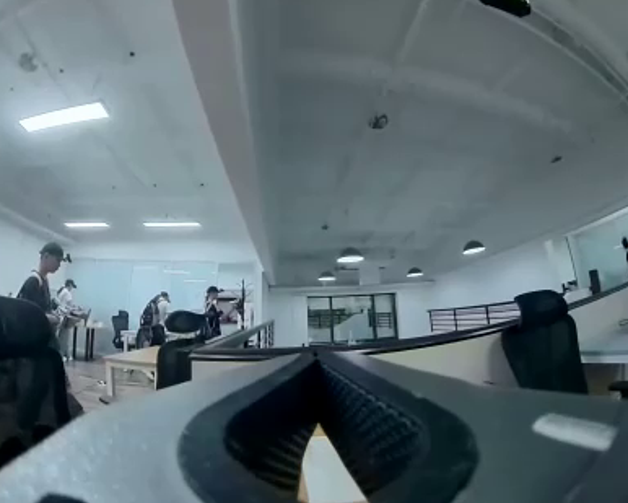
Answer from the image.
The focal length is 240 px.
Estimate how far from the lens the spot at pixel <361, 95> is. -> About 2.62 meters.
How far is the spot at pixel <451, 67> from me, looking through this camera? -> That's 2.15 meters.
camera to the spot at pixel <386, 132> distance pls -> Estimated at 3.24 meters.
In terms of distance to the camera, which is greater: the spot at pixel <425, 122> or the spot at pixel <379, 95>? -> It would be the spot at pixel <425, 122>.
